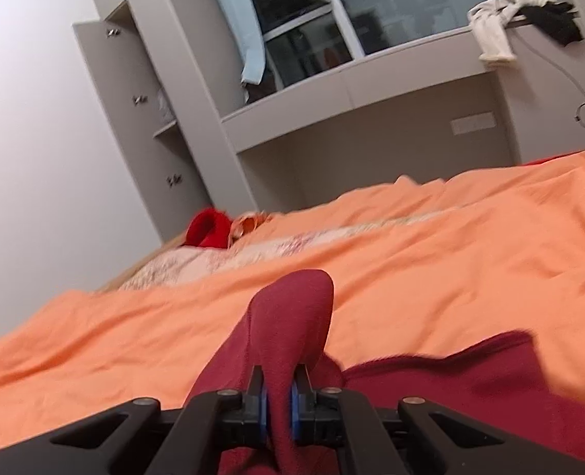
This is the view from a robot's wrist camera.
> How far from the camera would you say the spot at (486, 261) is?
39.6 centimeters
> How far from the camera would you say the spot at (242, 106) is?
218.1 centimeters
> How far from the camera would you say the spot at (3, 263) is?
141.5 centimeters
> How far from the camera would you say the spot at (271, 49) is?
242.1 centimeters
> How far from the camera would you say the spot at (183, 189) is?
242.6 centimeters
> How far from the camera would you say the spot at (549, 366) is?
21.6 centimeters
